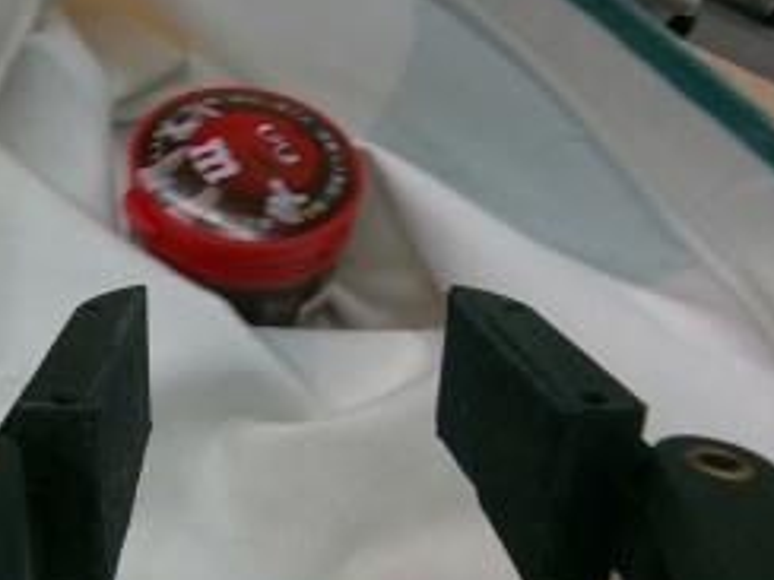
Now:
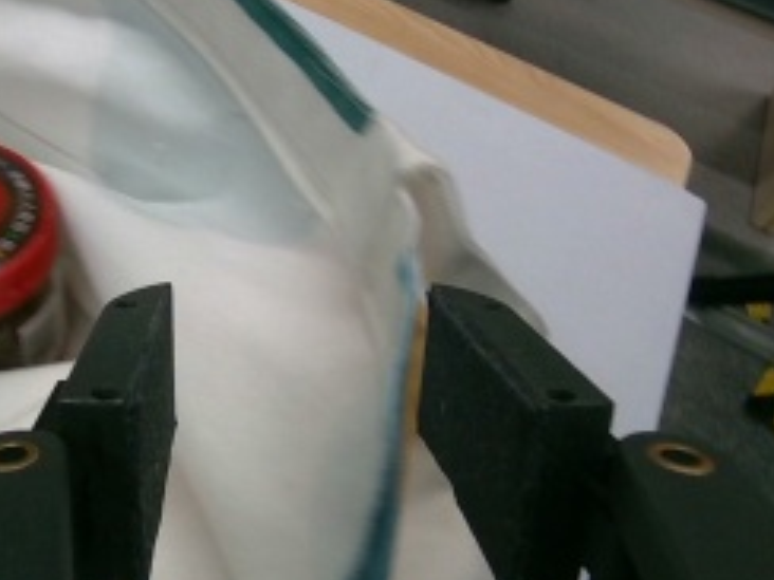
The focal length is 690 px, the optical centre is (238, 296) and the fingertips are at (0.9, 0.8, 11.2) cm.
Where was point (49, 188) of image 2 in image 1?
[360, 156]
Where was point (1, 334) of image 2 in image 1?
[285, 307]
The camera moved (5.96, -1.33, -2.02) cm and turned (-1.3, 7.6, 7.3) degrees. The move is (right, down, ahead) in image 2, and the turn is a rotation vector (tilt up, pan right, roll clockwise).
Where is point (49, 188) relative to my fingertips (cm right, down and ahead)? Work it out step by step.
Match in image 1: (360, 156)
Lens distortion: small
Without the rotation = (360, 156) rotated by (1.3, -7.6, -7.3) degrees = (248, 133)
Shift in x = 248 - 49 = 199 px
Pixels from centre = 248 - 238 = 10 px
Depth = (focal length × move right - pixels from centre × move ahead) / shift = (690 × 5.96 - 10 × (-2.02)) / 199 = (4112.4 - (-20.2)) / 199 = 4132.6 / 199 = 20.8 cm
Right of the camera = (x - centre x) × depth / focal length = (49 - 238) × 20.8 / 690 = -5.7 cm
Down from the camera = (y - centre y) × depth / focal length = (188 - 296) × 20.8 / 690 = -3.3 cm
From the fingertips = (right, down, depth) - fingertips = (-5.7, -3.3, 20.8) - (0.9, 0.8, 11.2) = (-6.6, -4.1, 9.6) cm
If I closed now, would that point be between the fingertips? no
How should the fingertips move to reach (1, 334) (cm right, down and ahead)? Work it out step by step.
Match in image 1: (285, 307)
Lens distortion: small
Without the rotation = (285, 307) rotated by (1.3, -7.6, -7.3) degrees = (194, 291)
Shift in x = 194 - 1 = 193 px
Pixels from centre = 194 - 238 = -44 px
Depth = (focal length × move right - pixels from centre × move ahead) / shift = (690 × 5.96 - (-44) × (-2.02)) / 193 = (4112.4 - 88.88) / 193 = 4023.52 / 193 = 20.8 cm
Right of the camera = (x - centre x) × depth / focal length = (1 - 238) × 20.8 / 690 = -7.1 cm
Down from the camera = (y - centre y) × depth / focal length = (334 - 296) × 20.8 / 690 = 1.1 cm
From the fingertips = (right, down, depth) - fingertips = (-7.1, 1.1, 20.8) - (0.9, 0.8, 11.2) = (-8.0, 0.3, 9.6) cm
If I closed now, would that point be between the fingertips? no
